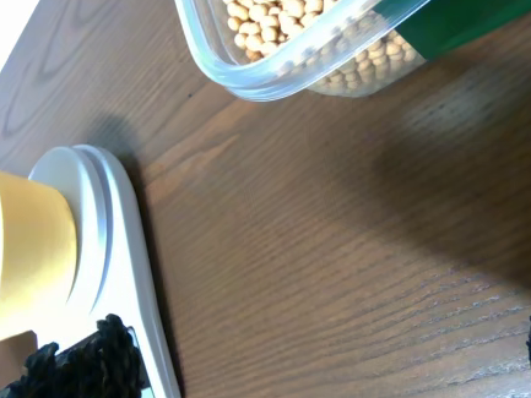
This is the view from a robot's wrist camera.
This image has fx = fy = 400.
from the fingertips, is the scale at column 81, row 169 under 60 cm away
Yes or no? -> Yes
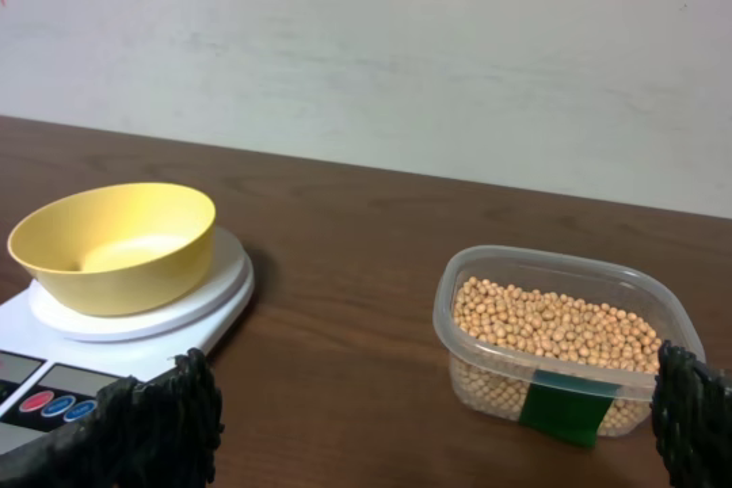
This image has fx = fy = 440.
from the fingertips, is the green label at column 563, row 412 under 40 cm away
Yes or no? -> Yes
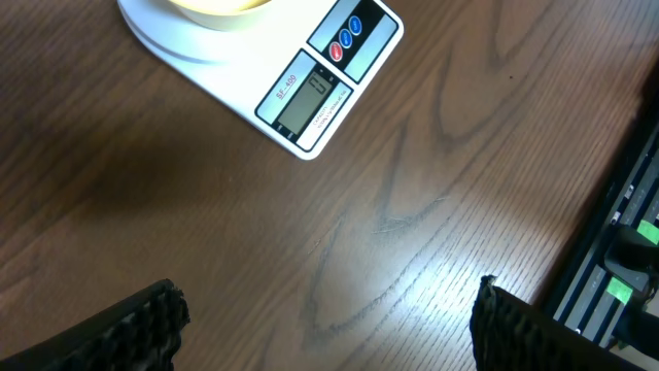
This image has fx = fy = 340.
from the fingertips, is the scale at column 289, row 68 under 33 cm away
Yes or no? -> Yes
